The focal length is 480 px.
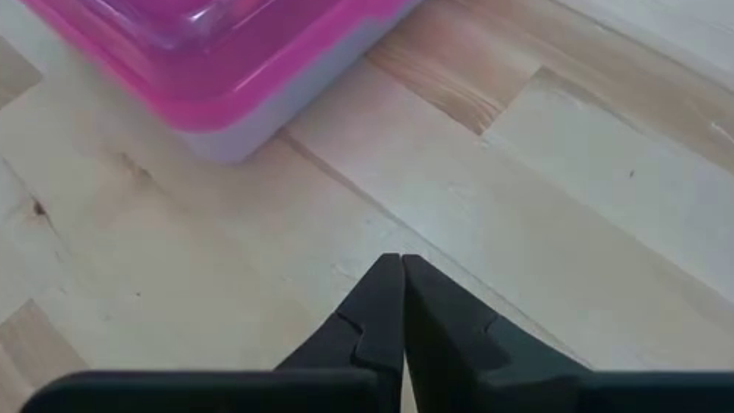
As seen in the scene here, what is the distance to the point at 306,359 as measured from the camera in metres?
0.062

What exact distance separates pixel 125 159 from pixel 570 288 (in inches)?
6.14

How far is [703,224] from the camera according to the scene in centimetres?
15.7

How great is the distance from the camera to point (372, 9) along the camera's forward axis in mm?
155

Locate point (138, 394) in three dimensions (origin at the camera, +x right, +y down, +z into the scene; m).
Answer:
(-0.017, 0.014, 0.035)

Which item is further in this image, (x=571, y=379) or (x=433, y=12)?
(x=433, y=12)

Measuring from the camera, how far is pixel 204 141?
0.142 metres

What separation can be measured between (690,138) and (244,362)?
170mm

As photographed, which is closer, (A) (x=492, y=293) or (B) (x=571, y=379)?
(B) (x=571, y=379)

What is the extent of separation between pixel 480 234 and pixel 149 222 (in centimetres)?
11.0

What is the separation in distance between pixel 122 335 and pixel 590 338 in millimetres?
139

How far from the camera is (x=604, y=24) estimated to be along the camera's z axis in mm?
195

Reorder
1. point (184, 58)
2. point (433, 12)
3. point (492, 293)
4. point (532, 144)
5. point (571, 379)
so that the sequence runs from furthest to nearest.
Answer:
point (433, 12), point (532, 144), point (492, 293), point (184, 58), point (571, 379)

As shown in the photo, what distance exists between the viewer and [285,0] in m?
0.135

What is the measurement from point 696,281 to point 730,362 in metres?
0.024

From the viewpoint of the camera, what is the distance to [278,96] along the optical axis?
0.480 ft

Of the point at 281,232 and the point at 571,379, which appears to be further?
the point at 281,232

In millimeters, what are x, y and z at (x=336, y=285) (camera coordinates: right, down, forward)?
(-9, 24, 148)

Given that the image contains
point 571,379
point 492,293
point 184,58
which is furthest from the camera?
point 492,293

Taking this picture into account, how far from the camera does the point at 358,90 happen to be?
0.180 metres

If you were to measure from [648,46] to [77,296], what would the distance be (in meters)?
0.227

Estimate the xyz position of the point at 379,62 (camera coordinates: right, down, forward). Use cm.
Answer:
(0.5, -5.7, 18.6)

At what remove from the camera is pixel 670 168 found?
0.545ft
